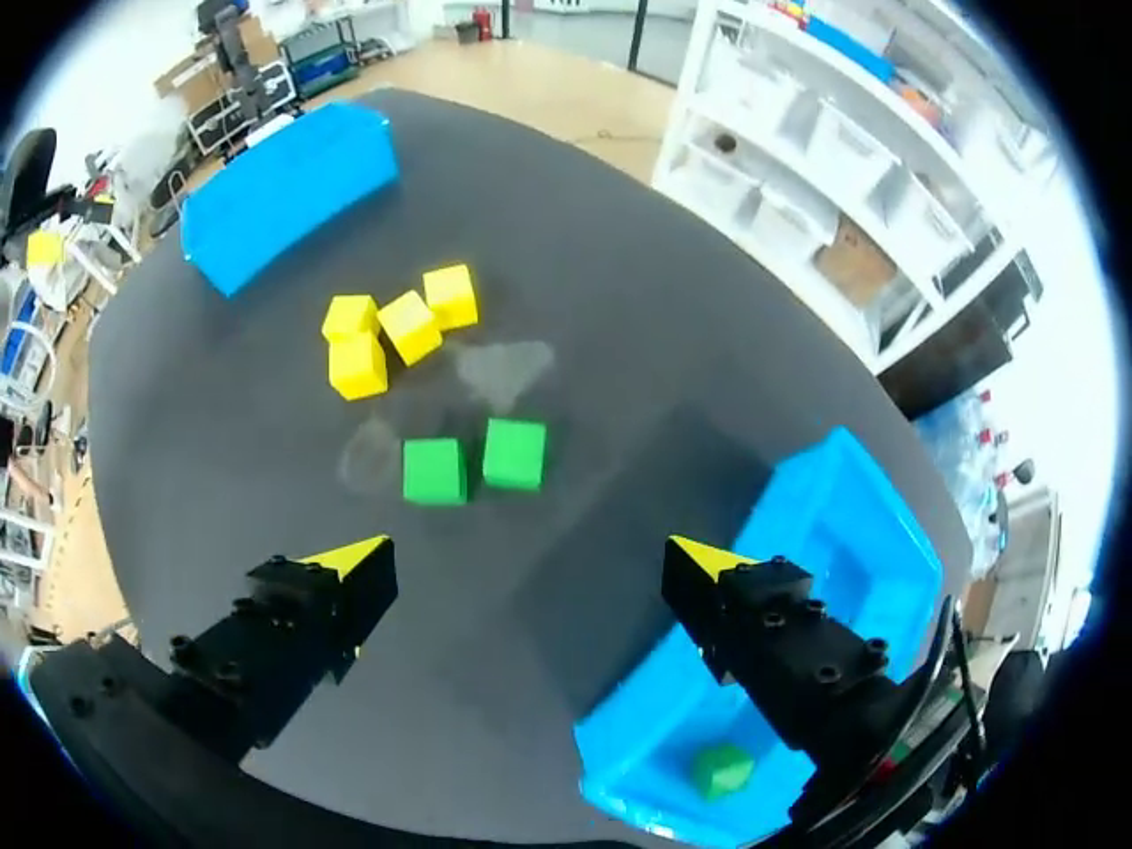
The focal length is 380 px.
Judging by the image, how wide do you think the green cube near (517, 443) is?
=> 30 millimetres
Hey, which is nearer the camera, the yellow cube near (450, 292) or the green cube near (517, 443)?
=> The green cube
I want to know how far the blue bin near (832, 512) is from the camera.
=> 194 millimetres
